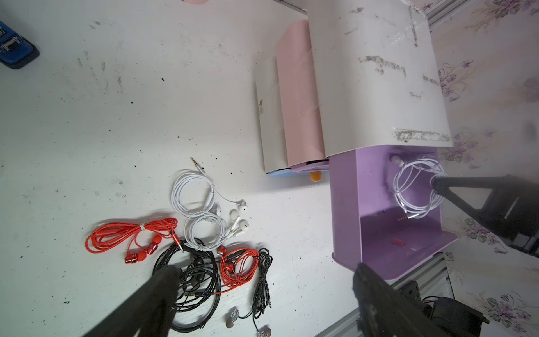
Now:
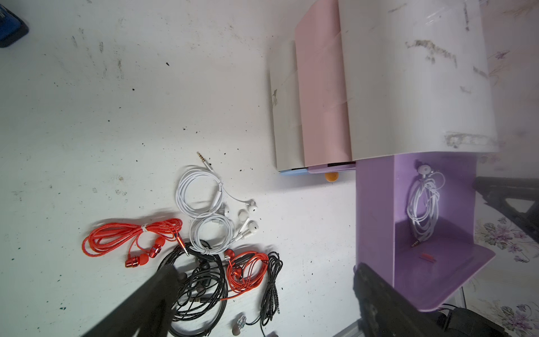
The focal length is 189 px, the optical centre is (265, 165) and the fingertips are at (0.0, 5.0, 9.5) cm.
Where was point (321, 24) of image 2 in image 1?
[296, 43]
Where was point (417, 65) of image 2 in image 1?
[368, 76]
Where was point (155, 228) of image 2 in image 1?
[152, 226]
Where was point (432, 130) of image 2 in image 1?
[383, 127]
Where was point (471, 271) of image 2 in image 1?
[434, 250]
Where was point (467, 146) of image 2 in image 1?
[417, 141]
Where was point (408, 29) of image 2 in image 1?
[360, 47]
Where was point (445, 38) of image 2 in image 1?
[394, 53]
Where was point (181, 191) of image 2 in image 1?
[176, 193]
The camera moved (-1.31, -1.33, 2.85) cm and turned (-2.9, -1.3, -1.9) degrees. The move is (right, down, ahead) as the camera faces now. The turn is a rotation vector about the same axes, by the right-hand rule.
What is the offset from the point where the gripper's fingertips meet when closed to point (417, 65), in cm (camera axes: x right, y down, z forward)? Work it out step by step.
Match in image 1: (368, 76)
Lens distortion: small
Without the rotation = (368, 76) rotated by (2.9, 1.3, 1.9) degrees = (380, 66)
Disparity in x = 380 - 417 = -37 px
Pixels from centre = 380 - 265 = 115 px
Depth = (focal length * move right - pixels from centre * move ahead) / disparity = (189 * (-1.31) - 115 * 2.85) / (-37) = (-247.59 - 327.75) / (-37) = -575.34 / (-37) = 15.5 cm
Right of the camera ~ 12.5 cm
Down from the camera ~ -7.8 cm
From the fingertips = (right, down, depth) - fingertips = (12.5, -7.8, 15.5) - (0.0, 5.0, 9.5) = (12.5, -12.8, 6.0) cm
Would the fingertips close on that exact spot? no
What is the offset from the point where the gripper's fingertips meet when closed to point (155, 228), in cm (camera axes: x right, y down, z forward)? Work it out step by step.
Match in image 1: (152, 226)
Lens distortion: small
Without the rotation = (152, 226) rotated by (2.9, 1.3, 1.9) degrees = (158, 211)
Disparity in y = 211 - 228 = -17 px
Pixels from centre = 211 - 165 = 46 px
Depth = (focal length * move down - pixels from centre * move ahead) / disparity = (189 * (-1.33) - 46 * 2.85) / (-17) = (-251.37 - 131.1) / (-17) = -382.47 / (-17) = 22.5 cm
Right of the camera ~ -13.1 cm
Down from the camera ~ 7.0 cm
From the fingertips = (right, down, depth) - fingertips = (-13.1, 7.0, 22.5) - (0.0, 5.0, 9.5) = (-13.1, 2.0, 13.0) cm
Would the fingertips close on that exact spot? no
